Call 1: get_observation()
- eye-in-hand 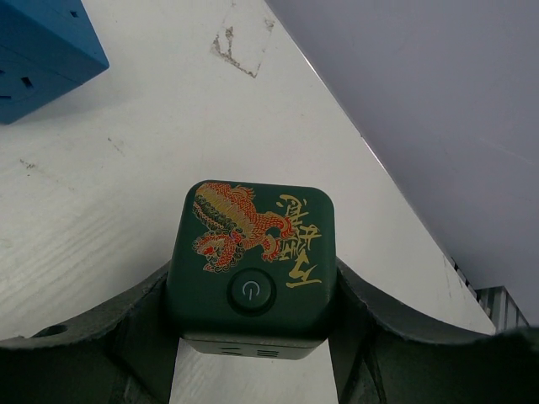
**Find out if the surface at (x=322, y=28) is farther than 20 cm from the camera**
Yes.

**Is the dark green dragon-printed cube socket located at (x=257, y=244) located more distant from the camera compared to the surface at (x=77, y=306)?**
No.

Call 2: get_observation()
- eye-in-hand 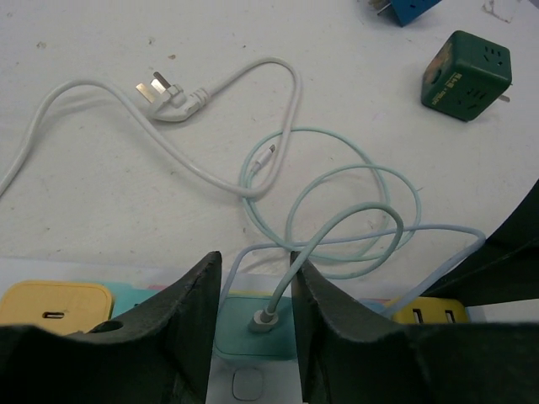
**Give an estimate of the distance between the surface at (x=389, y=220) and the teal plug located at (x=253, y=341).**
16.7 cm.

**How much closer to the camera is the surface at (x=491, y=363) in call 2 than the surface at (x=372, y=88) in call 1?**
34.3 cm.

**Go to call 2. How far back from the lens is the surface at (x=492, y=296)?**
16.4 cm.

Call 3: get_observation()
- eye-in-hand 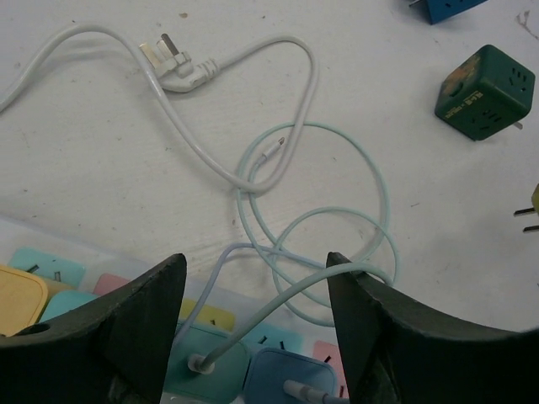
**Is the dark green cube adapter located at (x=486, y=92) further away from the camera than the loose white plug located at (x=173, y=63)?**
Yes.

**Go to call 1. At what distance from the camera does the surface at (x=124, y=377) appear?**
7.3 cm.

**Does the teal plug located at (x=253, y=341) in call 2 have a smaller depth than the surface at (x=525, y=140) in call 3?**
Yes.

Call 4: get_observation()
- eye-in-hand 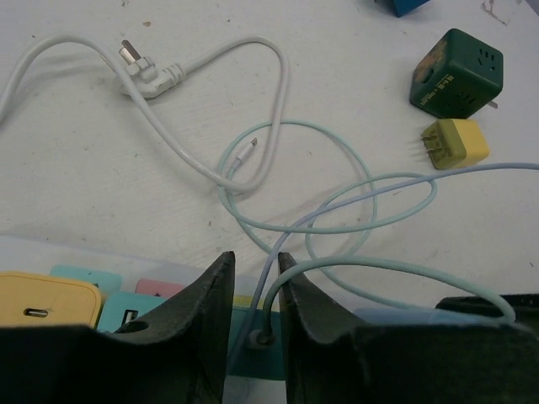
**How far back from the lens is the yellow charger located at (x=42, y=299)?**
14.3 cm.

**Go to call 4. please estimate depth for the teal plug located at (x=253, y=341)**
14.6 cm.

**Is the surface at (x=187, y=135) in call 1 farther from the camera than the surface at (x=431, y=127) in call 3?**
No.

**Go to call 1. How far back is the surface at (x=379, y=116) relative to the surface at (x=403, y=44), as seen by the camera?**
5.5 cm.

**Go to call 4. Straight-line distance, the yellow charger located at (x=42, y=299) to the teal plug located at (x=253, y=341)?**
9.5 cm.

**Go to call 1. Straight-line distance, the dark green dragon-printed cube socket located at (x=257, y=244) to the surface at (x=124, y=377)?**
5.2 cm.

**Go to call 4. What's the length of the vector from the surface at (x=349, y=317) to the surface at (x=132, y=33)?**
28.4 cm.

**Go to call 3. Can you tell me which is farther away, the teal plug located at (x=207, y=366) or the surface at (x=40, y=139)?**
The surface at (x=40, y=139).

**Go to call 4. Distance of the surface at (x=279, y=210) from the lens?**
24.3 cm.

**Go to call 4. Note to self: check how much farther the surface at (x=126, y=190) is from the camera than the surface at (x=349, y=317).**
13.9 cm.

